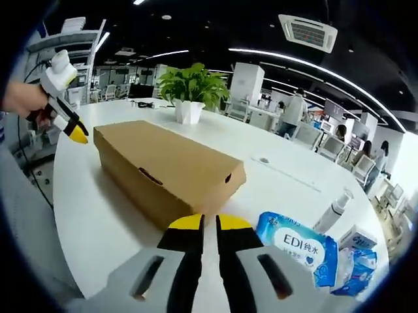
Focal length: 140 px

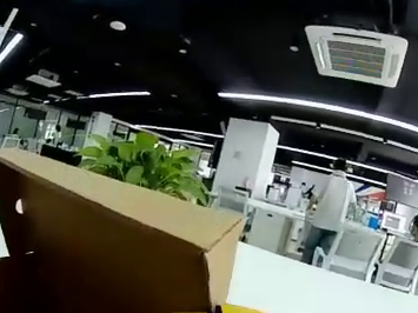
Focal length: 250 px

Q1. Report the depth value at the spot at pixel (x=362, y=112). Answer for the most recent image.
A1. Roughly 11.3 feet from the viewpoint.

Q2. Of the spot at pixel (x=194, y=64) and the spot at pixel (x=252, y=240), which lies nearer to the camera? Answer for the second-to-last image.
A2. The spot at pixel (x=252, y=240) is nearer.

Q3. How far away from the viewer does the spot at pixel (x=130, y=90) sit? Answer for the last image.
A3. Somewhere near 17.3 feet.

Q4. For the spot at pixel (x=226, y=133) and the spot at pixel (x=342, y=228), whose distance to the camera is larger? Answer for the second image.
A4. The spot at pixel (x=226, y=133) is farther.

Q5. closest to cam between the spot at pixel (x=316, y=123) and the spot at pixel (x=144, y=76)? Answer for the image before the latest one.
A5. I'd say the spot at pixel (x=316, y=123).

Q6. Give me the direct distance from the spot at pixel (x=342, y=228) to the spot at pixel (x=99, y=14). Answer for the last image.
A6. About 12.0 feet.

